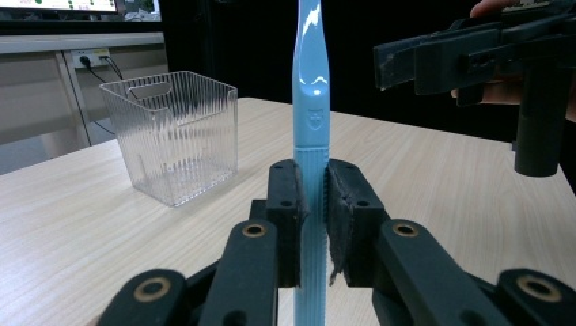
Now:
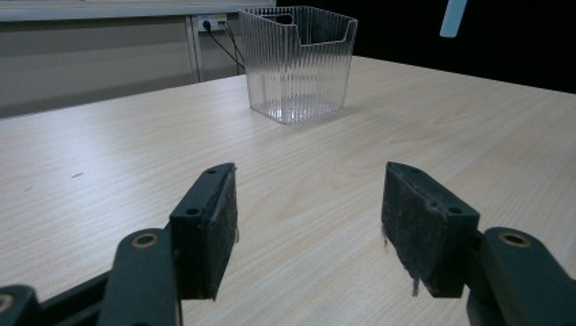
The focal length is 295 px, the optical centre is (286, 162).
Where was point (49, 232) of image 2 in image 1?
out of view
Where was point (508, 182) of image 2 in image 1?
hidden
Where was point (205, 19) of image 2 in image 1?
[82, 55]
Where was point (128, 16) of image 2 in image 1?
out of view
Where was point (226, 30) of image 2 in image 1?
[110, 65]
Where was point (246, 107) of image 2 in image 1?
[128, 187]
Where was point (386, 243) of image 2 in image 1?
out of view
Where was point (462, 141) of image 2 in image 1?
hidden
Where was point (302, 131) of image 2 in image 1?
[193, 213]
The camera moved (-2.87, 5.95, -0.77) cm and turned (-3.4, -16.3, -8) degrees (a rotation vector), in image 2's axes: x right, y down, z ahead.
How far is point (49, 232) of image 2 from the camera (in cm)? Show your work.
In image 1: out of view, so can't triangulate
Estimated depth ≈ 18.2 cm
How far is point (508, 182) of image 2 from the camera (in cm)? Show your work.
In image 1: hidden, so can't triangulate
Estimated depth ≈ 23.8 cm
